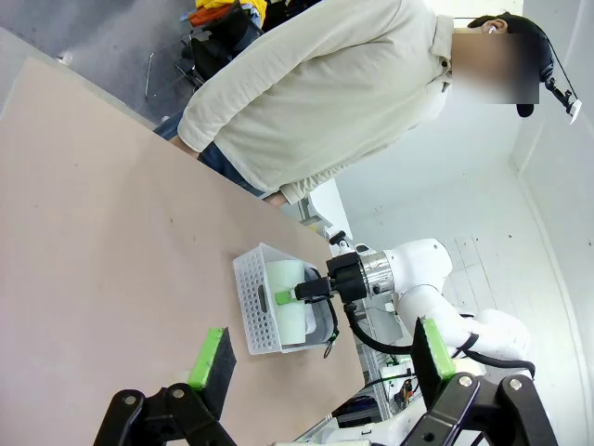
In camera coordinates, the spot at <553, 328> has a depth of 8.7 ft.
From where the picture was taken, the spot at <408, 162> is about 11.5 ft away.
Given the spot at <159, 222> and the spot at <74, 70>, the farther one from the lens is the spot at <74, 70>.
